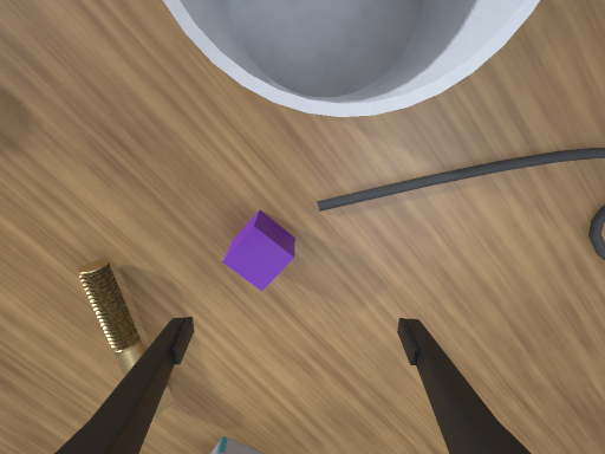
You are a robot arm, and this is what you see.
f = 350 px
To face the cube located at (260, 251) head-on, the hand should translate two centimetres left and zero centimetres up.
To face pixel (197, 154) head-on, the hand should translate five centimetres left and four centimetres up.
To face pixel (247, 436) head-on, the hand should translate four centimetres left and sixteen centimetres down.
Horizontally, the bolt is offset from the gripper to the left.
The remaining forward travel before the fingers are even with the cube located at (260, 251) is six centimetres.
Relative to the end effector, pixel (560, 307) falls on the right.
